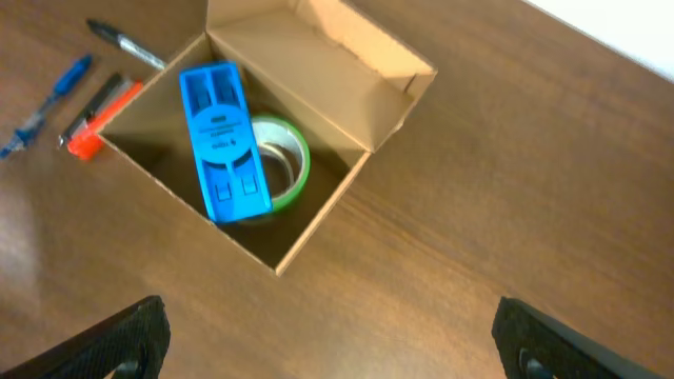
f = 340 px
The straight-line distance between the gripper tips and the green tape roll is 28 centimeters.
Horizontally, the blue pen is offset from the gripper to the left.
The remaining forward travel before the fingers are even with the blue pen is 28 centimeters.
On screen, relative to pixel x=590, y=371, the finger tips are higher.
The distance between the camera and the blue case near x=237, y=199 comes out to 30 centimeters.
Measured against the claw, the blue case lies left.
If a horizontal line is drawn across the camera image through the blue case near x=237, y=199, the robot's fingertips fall below it.
